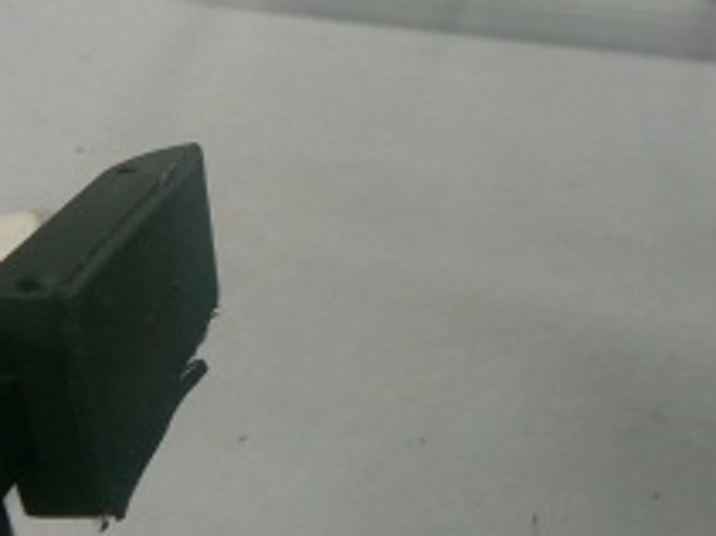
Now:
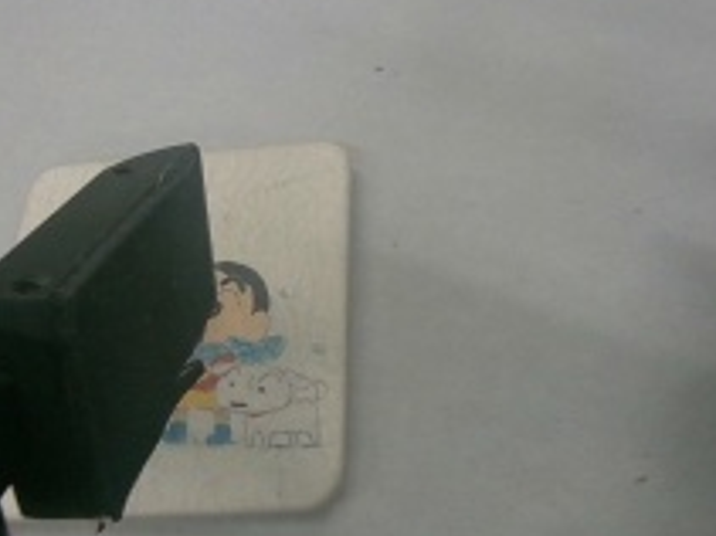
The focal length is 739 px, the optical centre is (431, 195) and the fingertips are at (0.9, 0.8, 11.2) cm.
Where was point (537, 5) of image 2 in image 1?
[206, 87]
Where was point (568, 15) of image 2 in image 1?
[228, 93]
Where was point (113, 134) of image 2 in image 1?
out of view
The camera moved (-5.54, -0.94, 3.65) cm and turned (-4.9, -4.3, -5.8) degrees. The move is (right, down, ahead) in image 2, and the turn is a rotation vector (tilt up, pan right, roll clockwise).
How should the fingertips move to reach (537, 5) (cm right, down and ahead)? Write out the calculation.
Match in image 1: (206, 87)
Lens distortion: small
Without the rotation = (206, 87) rotated by (4.9, 4.3, 5.8) degrees = (277, 5)
Disparity in x = 277 - 537 = -260 px
Pixels from centre = 277 - 431 = -154 px
Depth = (focal length * move right - pixels from centre * move ahead) / disparity = (739 * (-5.54) - (-154) * 3.65) / (-260) = (-4094.06 - (-562.1)) / (-260) = -3531.96 / (-260) = 13.6 cm
Right of the camera = (x - centre x) * depth / focal length = (537 - 431) * 13.6 / 739 = 2.0 cm
Down from the camera = (y - centre y) * depth / focal length = (5 - 195) * 13.6 / 739 = -3.5 cm
Offset = (right, down, depth) - fingertips = (2.0, -3.5, 13.6) - (0.9, 0.8, 11.2) = (1.1, -4.3, 2.4) cm
Between the fingers? no
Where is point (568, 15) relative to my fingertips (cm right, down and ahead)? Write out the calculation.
Match in image 1: (228, 93)
Lens distortion: small
Without the rotation = (228, 93) rotated by (4.9, 4.3, 5.8) degrees = (298, 13)
Disparity in x = 298 - 568 = -270 px
Pixels from centre = 298 - 431 = -133 px
Depth = (focal length * move right - pixels from centre * move ahead) / disparity = (739 * (-5.54) - (-133) * 3.65) / (-270) = (-4094.06 - (-485.45)) / (-270) = -3608.61 / (-270) = 13.4 cm
Right of the camera = (x - centre x) * depth / focal length = (568 - 431) * 13.4 / 739 = 2.5 cm
Down from the camera = (y - centre y) * depth / focal length = (15 - 195) * 13.4 / 739 = -3.3 cm
Offset = (right, down, depth) - fingertips = (2.5, -3.3, 13.4) - (0.9, 0.8, 11.2) = (1.6, -4.1, 2.2) cm
Between the fingers? no
